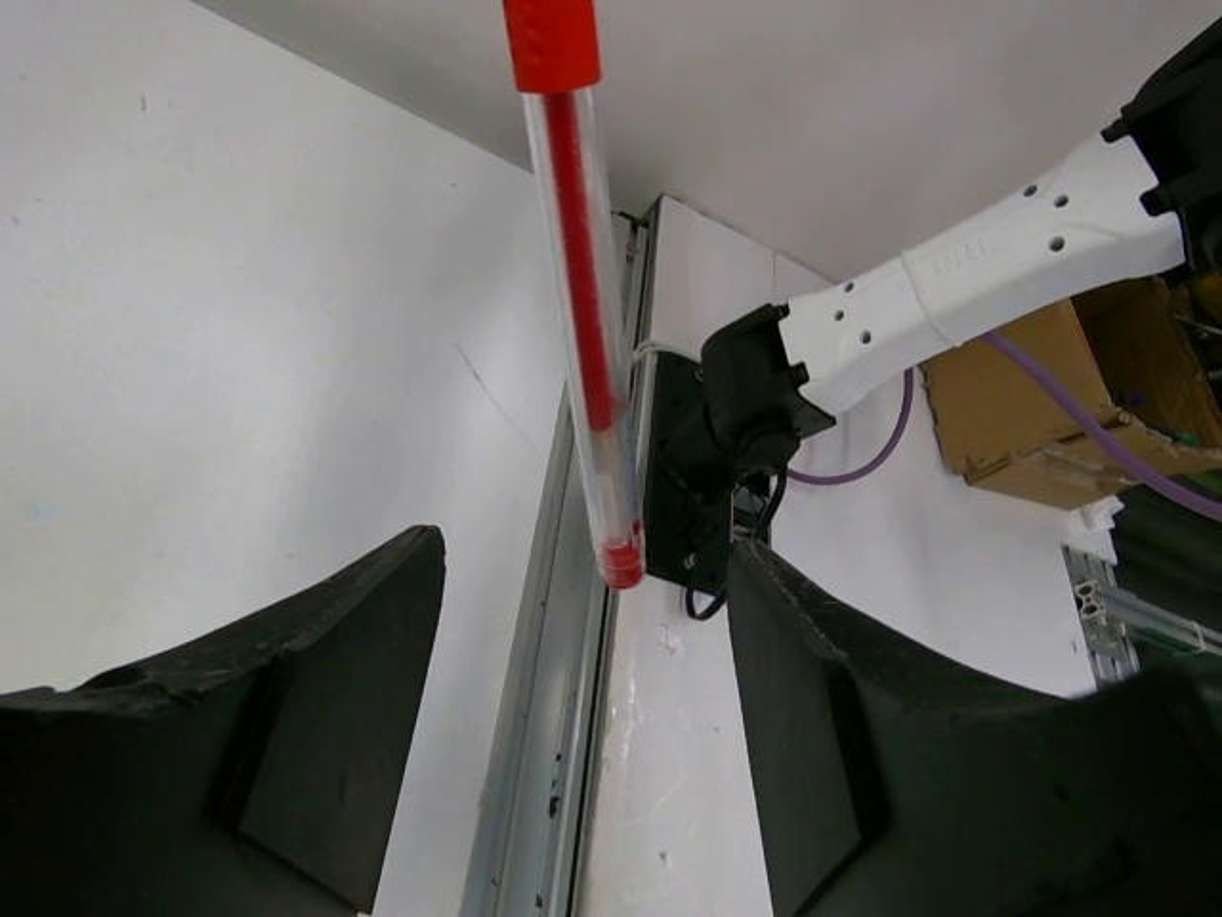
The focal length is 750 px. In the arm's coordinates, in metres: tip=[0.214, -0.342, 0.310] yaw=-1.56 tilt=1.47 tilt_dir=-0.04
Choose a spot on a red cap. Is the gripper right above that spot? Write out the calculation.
Red cap: at (554, 33)
Going straight down, the gripper lands at: (580, 549)
Offset right in the image ≈ -0.041 m
Offset up in the image ≈ 0.011 m
Image right, in the arm's axes = (cos(yaw), sin(yaw)) = (cos(-1.56), sin(-1.56)) = (0.011, -1.000)
Image up, in the arm's axes = (-sin(yaw), cos(yaw)) = (1.000, 0.011)
Move = offset right × image right + offset up × image up = -0.041 × (0.011, -1.000) + 0.011 × (1.000, 0.011) = (0.011, 0.041) m
New position = tip + move = (0.214, -0.342) + (0.011, 0.041) = (0.225, -0.301) m
Length of the move = √(0.011² + 0.041²) = 0.042 m
Lined up (within 0.02 m)? 0.042 ≥ 0.02, so no
